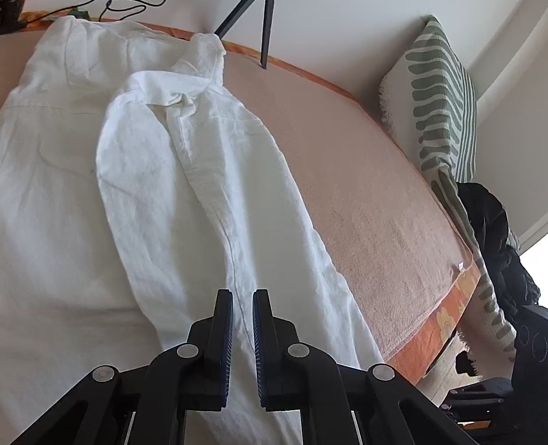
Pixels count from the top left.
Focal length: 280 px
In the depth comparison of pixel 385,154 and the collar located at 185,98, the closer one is the collar located at 185,98.
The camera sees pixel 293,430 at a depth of 11.2cm.
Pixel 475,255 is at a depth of 55.7cm.
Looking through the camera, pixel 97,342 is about 9.6cm away.
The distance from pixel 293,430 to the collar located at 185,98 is 25.2cm.
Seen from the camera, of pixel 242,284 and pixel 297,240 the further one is pixel 297,240.
